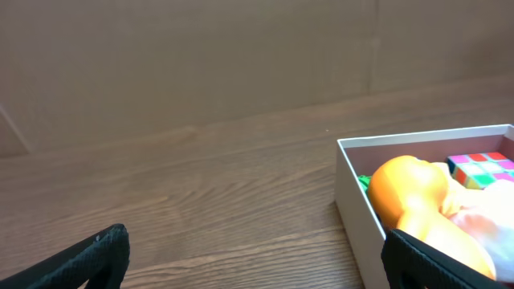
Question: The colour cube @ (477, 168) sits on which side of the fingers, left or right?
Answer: right

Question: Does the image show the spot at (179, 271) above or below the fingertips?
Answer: below

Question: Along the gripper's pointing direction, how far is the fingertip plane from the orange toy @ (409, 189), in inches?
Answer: 4.6 in

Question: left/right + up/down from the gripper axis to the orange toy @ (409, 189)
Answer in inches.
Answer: 5.3 in to the right, 2.5 in down

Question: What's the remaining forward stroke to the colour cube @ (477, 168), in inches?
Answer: 6.7 in

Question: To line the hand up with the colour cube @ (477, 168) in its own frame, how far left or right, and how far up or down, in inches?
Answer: 9.4 in to the right, 3.0 in down

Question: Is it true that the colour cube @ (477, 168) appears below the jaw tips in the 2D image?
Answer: no

